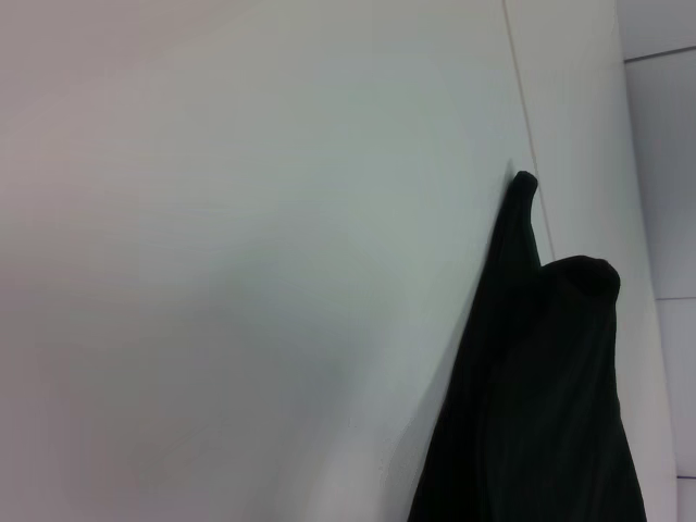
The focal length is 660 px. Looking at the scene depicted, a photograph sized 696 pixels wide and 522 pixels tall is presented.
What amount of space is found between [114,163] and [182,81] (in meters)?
0.026

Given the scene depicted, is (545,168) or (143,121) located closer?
(143,121)

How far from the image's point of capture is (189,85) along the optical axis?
131 mm

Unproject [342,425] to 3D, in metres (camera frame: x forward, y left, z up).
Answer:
(0.175, 0.000, -0.042)

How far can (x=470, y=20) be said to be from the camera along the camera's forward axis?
299 millimetres

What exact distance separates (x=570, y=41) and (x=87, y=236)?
499 millimetres

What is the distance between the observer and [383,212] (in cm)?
20.6

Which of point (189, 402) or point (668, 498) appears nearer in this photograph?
point (189, 402)

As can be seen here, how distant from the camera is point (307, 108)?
6.69 inches

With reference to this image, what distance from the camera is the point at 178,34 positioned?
12.9 centimetres

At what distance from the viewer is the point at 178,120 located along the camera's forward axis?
0.127 m

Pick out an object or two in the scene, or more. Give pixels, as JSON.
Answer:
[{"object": "black shirt", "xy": [544, 412]}]

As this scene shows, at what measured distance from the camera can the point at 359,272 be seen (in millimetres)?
189

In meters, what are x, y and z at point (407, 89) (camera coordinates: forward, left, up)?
(0.230, -0.023, 0.061)

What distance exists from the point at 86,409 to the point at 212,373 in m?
0.030

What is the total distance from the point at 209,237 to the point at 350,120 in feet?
0.244

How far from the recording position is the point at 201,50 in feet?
0.442

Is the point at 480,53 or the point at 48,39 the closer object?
the point at 48,39
